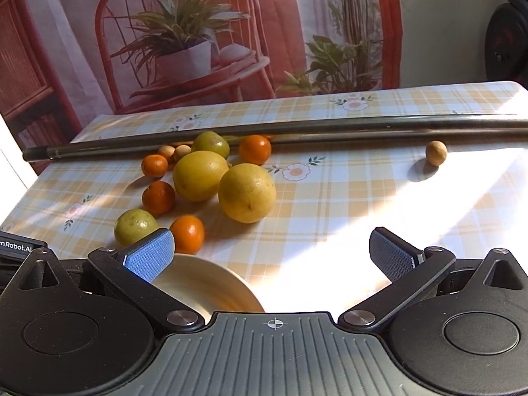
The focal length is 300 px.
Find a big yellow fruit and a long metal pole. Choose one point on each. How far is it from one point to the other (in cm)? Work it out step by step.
Big yellow fruit: at (246, 189), depth ≈ 26.8 cm
Long metal pole: at (438, 125), depth ≈ 32.2 cm
Difference across the image ≈ 23.3 cm
Depth difference = 32.2 - 26.8 = 5.4 cm
Distance = √(difference across the image² + depth difference²) = √(23.3² + 5.4²) = 23.9 cm
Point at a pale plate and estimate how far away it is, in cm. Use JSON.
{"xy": [208, 287], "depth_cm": 23.0}
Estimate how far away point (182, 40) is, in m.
0.67
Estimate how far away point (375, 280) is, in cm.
21.9
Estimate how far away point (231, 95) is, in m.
0.79
